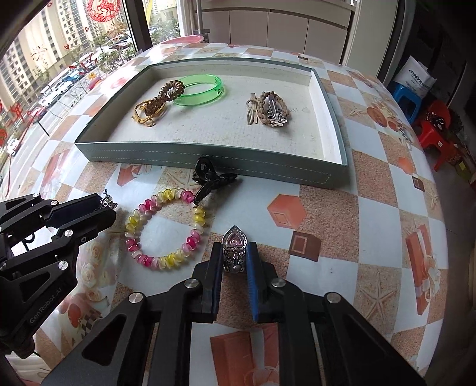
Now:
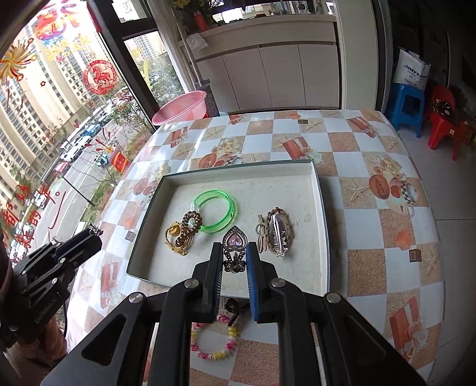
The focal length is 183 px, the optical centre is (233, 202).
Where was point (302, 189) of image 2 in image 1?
[300, 91]
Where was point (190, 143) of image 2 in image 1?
[183, 55]
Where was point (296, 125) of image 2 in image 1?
[295, 58]
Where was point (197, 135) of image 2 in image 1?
[191, 51]
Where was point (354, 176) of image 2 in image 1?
[352, 101]
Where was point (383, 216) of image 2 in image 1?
[383, 138]
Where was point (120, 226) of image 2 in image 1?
[85, 115]
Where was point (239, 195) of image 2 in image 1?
[229, 84]
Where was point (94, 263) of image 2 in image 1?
[44, 157]
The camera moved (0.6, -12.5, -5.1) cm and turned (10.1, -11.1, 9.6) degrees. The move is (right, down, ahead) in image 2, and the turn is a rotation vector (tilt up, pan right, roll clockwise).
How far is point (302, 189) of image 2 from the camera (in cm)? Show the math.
Same point in image 1: (300, 91)
Lens distortion: too large to triangulate
Estimated depth ≈ 28.4 cm
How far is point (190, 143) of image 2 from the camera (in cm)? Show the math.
Same point in image 1: (183, 55)
Lens distortion: too large to triangulate
Estimated depth ≈ 46.5 cm
